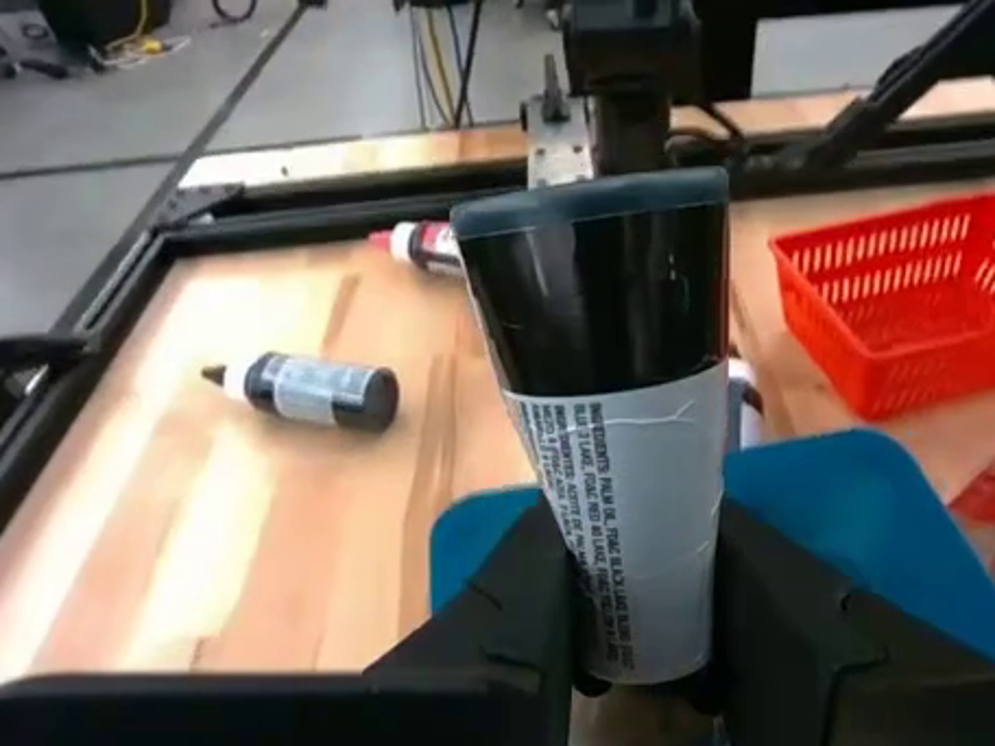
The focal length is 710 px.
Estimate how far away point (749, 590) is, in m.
0.082
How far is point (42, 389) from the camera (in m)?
0.419
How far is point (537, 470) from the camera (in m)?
0.087
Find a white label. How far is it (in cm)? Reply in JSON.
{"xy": [622, 448], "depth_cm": 7.9}
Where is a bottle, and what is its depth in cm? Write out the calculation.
Position in the image: (302, 389)
Edges: (294, 420), (304, 358)
Size in pixels = √((304 - 294)² + (420 - 358)²) = 63 px
Physical size ≈ 3.5 cm
Distance = focal length × physical size / size in pixels = 710 × 3.5 / 63 = 39.4 cm
